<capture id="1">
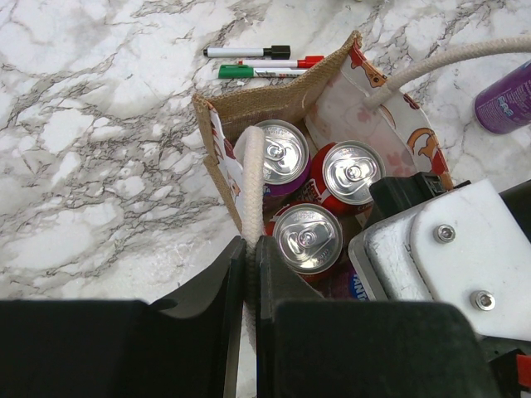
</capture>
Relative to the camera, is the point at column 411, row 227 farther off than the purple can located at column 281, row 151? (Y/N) N
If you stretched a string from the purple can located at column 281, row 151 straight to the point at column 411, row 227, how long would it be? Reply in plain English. About 14.4cm.
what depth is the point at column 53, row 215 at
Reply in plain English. The depth is 33.5cm.
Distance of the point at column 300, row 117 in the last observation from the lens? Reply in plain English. 31.8cm or so.
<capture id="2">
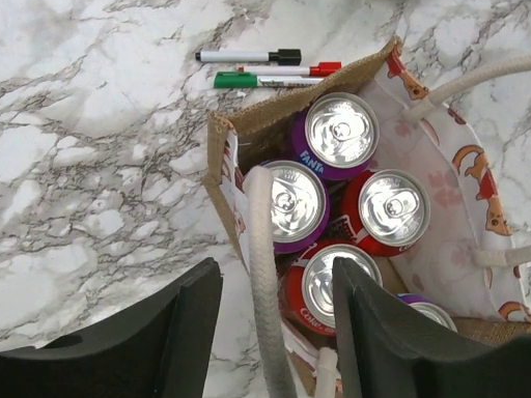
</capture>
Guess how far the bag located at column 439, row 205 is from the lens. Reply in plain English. Around 29.2cm.
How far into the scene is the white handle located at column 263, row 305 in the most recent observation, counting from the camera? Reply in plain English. Its depth is about 13.5cm.
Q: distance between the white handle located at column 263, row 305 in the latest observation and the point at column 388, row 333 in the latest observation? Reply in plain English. My estimate is 6.3cm.
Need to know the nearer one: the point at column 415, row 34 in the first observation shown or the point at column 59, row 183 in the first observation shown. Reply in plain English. The point at column 59, row 183 in the first observation shown.
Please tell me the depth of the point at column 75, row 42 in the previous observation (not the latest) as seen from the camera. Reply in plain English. Estimated at 37.0cm.
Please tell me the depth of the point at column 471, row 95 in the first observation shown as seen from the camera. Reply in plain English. 42.8cm, roughly.
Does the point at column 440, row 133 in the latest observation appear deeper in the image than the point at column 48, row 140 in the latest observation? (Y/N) N
